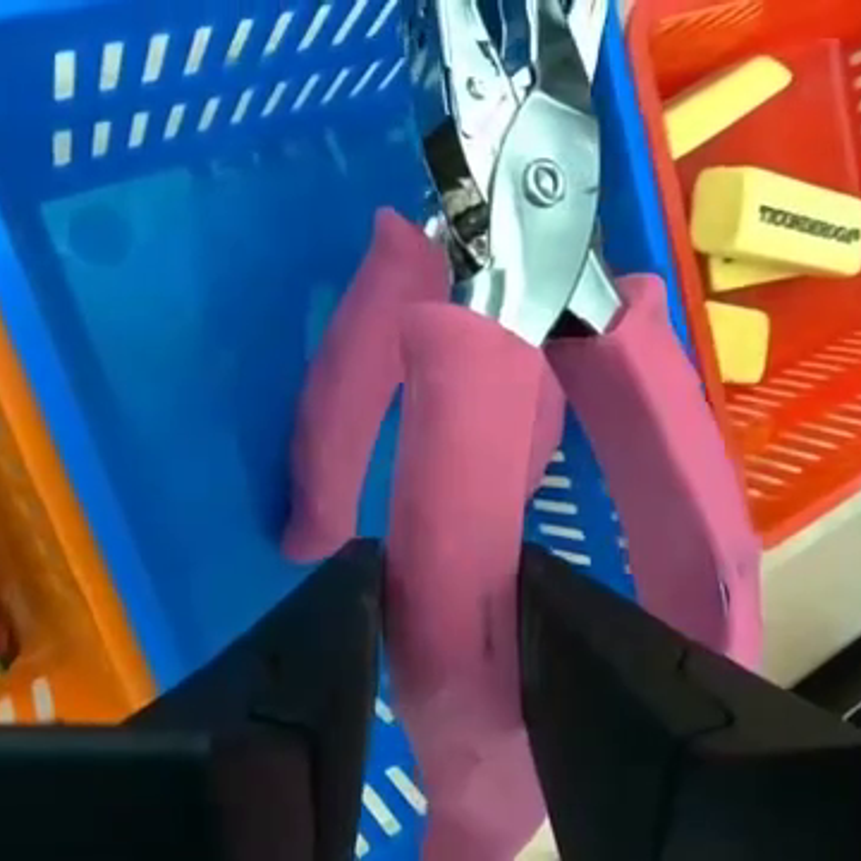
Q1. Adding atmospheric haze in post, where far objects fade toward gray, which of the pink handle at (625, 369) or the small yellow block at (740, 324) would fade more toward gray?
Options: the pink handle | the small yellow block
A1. the small yellow block

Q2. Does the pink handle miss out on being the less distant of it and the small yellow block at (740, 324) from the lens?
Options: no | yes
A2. no

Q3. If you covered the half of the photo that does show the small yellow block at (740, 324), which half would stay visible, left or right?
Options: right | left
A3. left

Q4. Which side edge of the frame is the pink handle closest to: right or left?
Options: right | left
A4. right

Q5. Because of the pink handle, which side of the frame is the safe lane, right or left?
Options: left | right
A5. left

